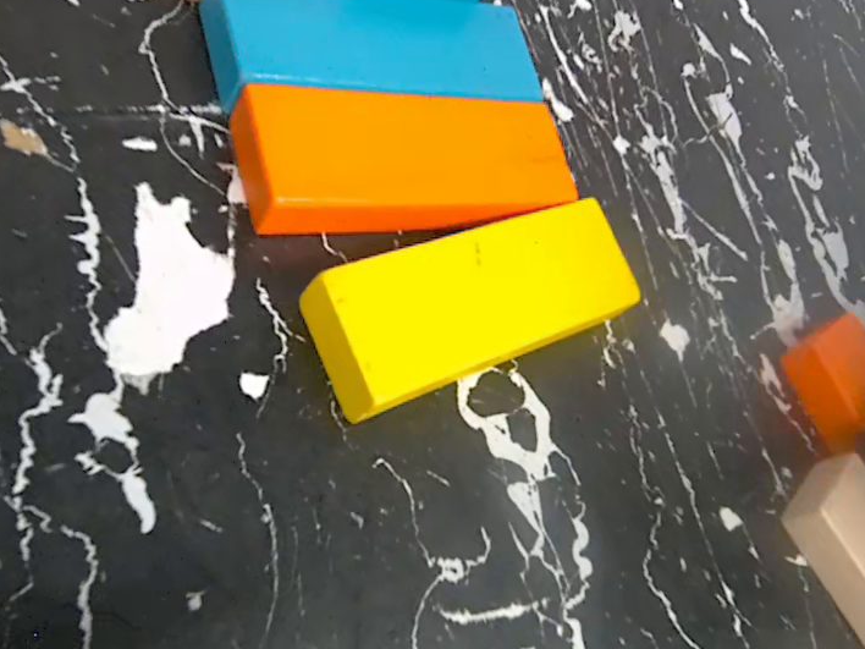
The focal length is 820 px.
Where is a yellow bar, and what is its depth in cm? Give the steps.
Pixel: (416, 315)
Endpoints: (445, 238), (496, 363)
Size in the image = √((496 − 445)² + (363 − 238)²) = 135 px
Actual size ≈ 3.0 cm
Depth = focal length × actual size / size in the image = 820 × 3.0 / 135 = 18.2 cm
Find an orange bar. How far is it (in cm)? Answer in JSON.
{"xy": [351, 163], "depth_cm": 18.9}
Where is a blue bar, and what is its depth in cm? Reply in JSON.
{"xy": [293, 31], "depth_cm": 19.3}
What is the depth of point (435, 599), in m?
0.18
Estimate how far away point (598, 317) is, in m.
0.21
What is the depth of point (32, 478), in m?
0.15
